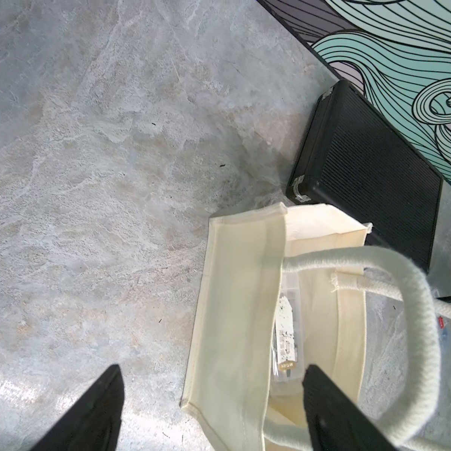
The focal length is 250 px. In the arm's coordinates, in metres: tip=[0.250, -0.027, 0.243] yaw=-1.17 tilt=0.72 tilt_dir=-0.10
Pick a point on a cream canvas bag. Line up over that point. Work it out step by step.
Cream canvas bag: pixel (231, 304)
Going straight down, the gripper lands at: (137, 300)
Gap right in the image ≈ 0.090 m
Gap up in the image ≈ 0.001 m
Image right, in the arm's axes = (cos(yaw), sin(yaw)) = (cos(-1.17), sin(-1.17)) = (0.390, -0.921)
Image up, in the arm's axes = (-sin(yaw), cos(yaw)) = (0.921, 0.390)
Move = gap right * image right + gap up * image up = 0.090 * (0.390, -0.921) + 0.001 * (0.921, 0.390) = (0.036, -0.083) m
Goal = tip + move = (0.250, -0.027) + (0.036, -0.083) = (0.286, -0.110) m
Distance to move = sqrt(0.036^2 + (-0.083)^2) = 0.090 m
Already lined up (within 0.02 m)? 0.090 >= 0.02, so no
